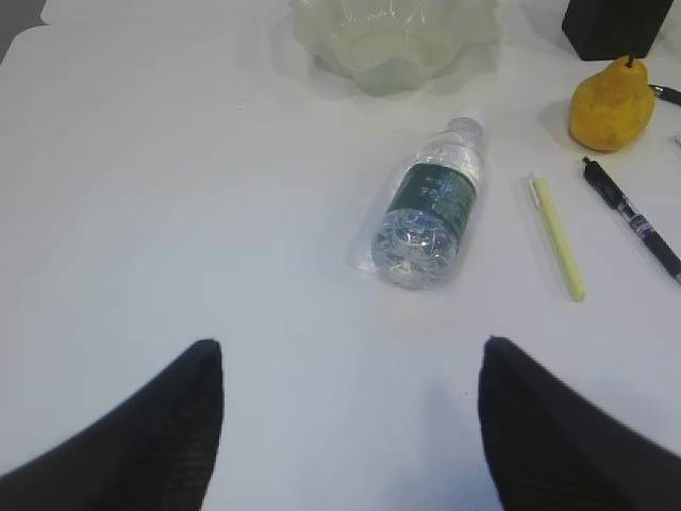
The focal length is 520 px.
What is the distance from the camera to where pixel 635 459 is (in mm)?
72

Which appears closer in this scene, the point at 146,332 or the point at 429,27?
the point at 146,332

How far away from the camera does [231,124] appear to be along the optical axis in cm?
52.6

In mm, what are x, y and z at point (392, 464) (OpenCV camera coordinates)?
(32, 139, 324)

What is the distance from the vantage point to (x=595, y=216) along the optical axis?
44.1 centimetres

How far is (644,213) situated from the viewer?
1.452ft

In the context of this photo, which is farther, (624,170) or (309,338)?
(624,170)

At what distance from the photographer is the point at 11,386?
36.0 cm

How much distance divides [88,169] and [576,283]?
43.1 centimetres

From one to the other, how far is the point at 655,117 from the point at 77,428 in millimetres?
565

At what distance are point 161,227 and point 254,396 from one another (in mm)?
176

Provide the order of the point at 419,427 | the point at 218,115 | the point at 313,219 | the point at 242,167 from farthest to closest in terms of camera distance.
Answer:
1. the point at 218,115
2. the point at 242,167
3. the point at 313,219
4. the point at 419,427

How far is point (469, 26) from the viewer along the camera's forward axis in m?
0.59

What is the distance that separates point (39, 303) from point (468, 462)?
0.33m

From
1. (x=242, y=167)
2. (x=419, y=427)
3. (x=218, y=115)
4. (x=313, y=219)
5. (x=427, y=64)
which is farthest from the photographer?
(x=427, y=64)

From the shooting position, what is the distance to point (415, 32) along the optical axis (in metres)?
0.62

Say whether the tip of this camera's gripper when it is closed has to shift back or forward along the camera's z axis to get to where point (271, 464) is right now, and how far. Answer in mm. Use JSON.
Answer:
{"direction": "forward", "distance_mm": 205}

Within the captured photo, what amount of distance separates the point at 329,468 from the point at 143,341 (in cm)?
16.2

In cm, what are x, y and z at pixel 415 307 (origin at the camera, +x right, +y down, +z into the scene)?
(5.6, 5.1, 39.1)

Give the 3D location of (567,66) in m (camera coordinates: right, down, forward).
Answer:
(0.246, -0.186, 0.573)

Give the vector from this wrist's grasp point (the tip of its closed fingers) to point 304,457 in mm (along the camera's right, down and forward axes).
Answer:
(-25, 104, 207)

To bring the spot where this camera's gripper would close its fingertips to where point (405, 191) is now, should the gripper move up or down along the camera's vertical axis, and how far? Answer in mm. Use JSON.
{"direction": "up", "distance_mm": 67}

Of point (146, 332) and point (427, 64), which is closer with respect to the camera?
point (146, 332)

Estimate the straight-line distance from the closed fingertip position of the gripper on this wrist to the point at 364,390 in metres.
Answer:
0.24

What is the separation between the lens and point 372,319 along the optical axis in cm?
38.6

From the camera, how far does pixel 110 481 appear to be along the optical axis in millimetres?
68

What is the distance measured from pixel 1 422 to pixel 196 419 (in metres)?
0.32
